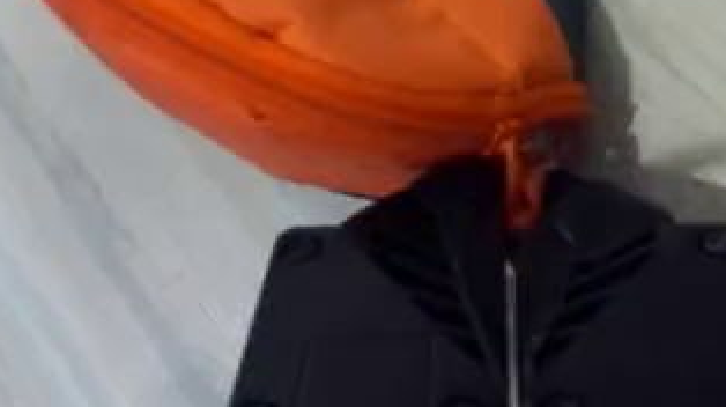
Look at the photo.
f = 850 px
**dist the spot at (89, 28) to the spot at (498, 3)? Measure in cm. Reply in plain English.**
Taking depth into account, the spot at (89, 28) and the spot at (498, 3) are 9.9cm apart.

**How far do you reckon the spot at (12, 350) is from the spot at (595, 132)? Measure in cm. Reply in plain English.**
A straight line from the spot at (12, 350) to the spot at (595, 132) would be 28.2cm long.

**What depth would a depth sensor at the camera report for the spot at (595, 132)? Measure in cm. Reply in plain English.**
The photo places the spot at (595, 132) at a depth of 21.7cm.

**How far away from the viewer does the spot at (91, 160) sit? Measure in cm. Reply in plain English.**
Looking through the camera, the spot at (91, 160) is about 35.0cm away.

**From the camera, how far is the spot at (89, 28)? Measure in cm. Reply in plain English.**
The distance from the camera to the spot at (89, 28) comes out to 21.5cm.

**Depth of the spot at (114, 197) from the viewer? Measure in cm. Reply in plain English.**
From where the picture was taken, the spot at (114, 197) is about 34.3cm away.

